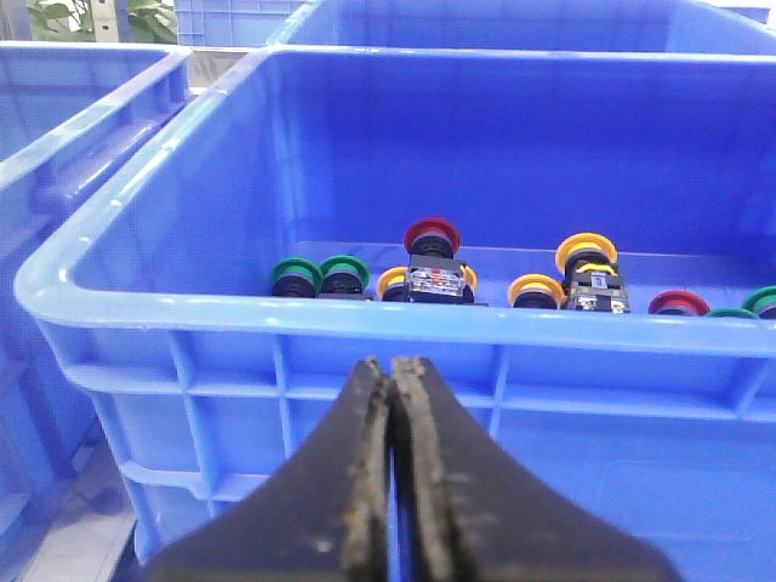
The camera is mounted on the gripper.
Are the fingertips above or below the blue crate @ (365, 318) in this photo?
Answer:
In the photo, the fingertips are below the blue crate @ (365, 318).
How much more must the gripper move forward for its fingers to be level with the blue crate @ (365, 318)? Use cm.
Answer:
Around 5.3 cm forward.
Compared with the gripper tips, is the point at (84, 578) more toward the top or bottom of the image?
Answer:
The point at (84, 578) is closer to the bottom edge than the gripper tips.
